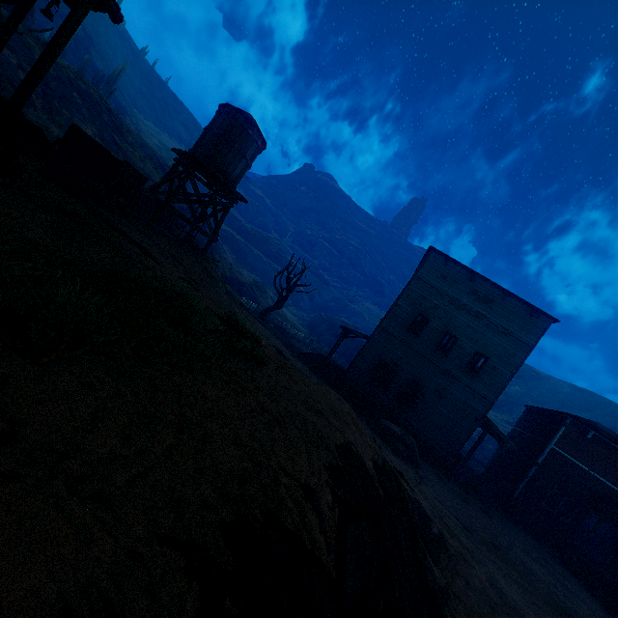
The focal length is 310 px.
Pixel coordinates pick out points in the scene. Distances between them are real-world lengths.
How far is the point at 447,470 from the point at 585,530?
1305cm

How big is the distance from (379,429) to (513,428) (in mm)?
16932

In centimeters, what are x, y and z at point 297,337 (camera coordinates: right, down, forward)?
(-119, 307, 3325)

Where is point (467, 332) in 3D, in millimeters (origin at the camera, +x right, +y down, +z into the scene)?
(9751, 1452, 18969)

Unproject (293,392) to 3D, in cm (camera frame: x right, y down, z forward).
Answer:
(-21, 112, 415)

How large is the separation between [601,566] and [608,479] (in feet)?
14.8

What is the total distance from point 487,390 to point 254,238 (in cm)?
5551

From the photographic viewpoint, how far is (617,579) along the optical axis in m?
16.4

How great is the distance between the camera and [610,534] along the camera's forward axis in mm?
21781

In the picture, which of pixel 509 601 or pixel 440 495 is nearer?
pixel 509 601

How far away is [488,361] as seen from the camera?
60.8 feet

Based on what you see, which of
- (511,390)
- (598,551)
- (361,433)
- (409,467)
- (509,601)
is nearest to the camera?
(361,433)

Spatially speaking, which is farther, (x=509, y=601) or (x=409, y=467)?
(x=409, y=467)

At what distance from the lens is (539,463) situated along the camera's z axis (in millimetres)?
18547

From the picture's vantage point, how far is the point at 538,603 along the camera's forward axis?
9734 mm

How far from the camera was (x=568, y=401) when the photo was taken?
59.4m

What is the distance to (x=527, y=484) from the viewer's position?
60.7 ft

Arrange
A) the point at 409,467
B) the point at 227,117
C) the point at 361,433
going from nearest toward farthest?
the point at 361,433
the point at 227,117
the point at 409,467

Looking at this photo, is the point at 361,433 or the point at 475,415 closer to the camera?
the point at 361,433

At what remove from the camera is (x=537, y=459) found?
18.7m

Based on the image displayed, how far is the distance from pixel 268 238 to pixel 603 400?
7253cm

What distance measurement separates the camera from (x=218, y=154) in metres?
13.4

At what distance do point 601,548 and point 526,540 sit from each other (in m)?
12.0
